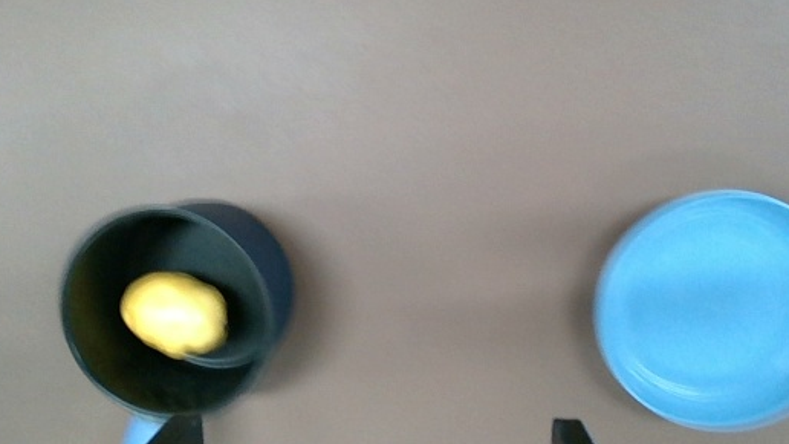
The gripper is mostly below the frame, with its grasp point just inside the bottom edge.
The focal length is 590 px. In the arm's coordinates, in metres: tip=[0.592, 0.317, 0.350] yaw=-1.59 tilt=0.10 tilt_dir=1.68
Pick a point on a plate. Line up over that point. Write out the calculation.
Plate: at (725, 299)
Going straight down, the gripper lands at: (445, 230)
Gap right in the picture ≈ 0.235 m
Gap up in the picture ≈ -0.057 m
Picture right, in the arm's axes = (cos(yaw), sin(yaw)) = (cos(-1.59), sin(-1.59)) = (-0.019, -1.000)
Picture up, in the arm's axes = (-sin(yaw), cos(yaw)) = (1.000, -0.019)
Move = gap right · picture right + gap up · picture up = 0.235 · (-0.019, -1.000) + (-0.057) · (1.000, -0.019) = (-0.061, -0.234) m
Goal = tip + move = (0.592, 0.317) + (-0.061, -0.234) = (0.531, 0.083) m
Distance to move = √((-0.061)² + (-0.234)²) = 0.242 m
Lined up before the move (within 0.02 m)? 0.242 ≥ 0.02, so no
